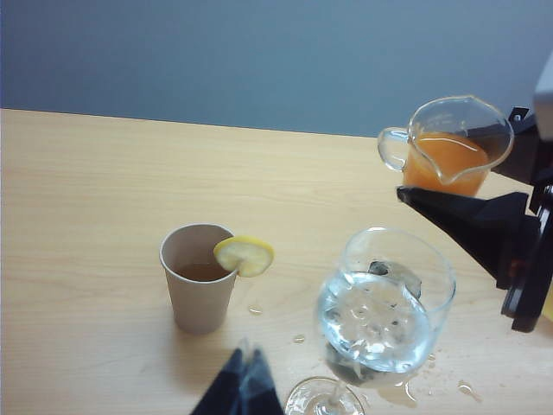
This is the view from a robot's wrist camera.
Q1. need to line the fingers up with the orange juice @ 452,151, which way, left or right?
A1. right

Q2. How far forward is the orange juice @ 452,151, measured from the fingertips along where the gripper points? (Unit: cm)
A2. about 16.7 centimetres

